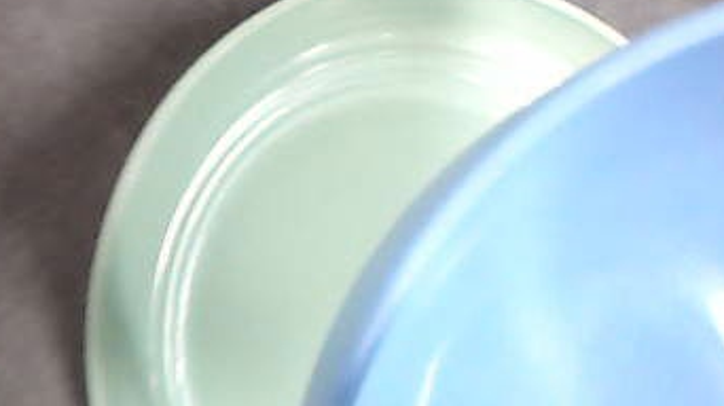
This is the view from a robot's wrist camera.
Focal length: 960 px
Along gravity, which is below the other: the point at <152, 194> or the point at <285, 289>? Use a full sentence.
The one that's lower is the point at <285, 289>.
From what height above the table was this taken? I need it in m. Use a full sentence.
The camera is 0.244 m above the table.
